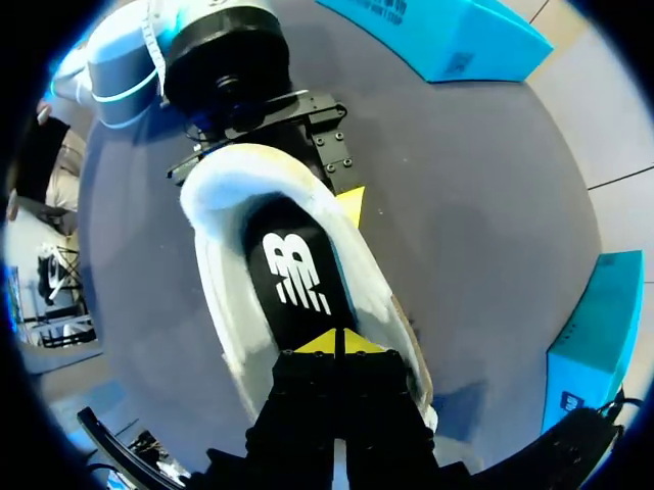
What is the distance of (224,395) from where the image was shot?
164mm

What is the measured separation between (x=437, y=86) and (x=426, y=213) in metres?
0.186

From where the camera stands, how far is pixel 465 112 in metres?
0.194

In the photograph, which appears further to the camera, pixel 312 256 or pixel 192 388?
pixel 192 388

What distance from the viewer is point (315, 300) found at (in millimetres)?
125

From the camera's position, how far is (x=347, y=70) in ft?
0.631

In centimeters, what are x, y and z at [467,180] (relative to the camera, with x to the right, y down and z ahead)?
(13.2, -7.4, 18.7)

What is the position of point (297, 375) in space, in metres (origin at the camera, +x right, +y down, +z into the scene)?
(-0.017, 0.048, 0.073)

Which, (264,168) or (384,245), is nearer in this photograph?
(264,168)

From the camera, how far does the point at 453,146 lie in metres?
0.189

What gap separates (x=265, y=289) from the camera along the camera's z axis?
0.127m

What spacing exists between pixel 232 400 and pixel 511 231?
35.5 centimetres

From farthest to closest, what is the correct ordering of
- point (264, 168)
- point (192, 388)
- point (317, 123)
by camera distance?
point (192, 388), point (317, 123), point (264, 168)

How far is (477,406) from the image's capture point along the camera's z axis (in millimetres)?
170

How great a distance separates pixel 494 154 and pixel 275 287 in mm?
272

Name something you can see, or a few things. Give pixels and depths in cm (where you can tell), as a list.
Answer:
- black insole [297, 277]: 12.6 cm
- shoe [230, 307]

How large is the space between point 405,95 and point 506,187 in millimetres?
159

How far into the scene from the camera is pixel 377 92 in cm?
19.1
